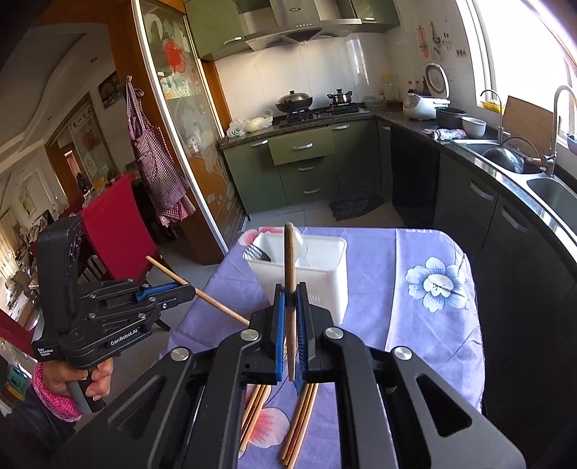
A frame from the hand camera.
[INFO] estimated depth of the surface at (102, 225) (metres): 0.86
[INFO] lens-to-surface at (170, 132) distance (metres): 1.02
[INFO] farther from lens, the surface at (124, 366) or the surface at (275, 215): surface at (275, 215)
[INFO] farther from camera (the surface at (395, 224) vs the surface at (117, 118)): surface at (117, 118)
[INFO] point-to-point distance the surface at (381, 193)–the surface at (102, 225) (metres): 2.12
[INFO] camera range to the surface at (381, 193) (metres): 1.89
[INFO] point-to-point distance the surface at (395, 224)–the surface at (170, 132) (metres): 1.68
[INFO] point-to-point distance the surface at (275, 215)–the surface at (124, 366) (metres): 1.88
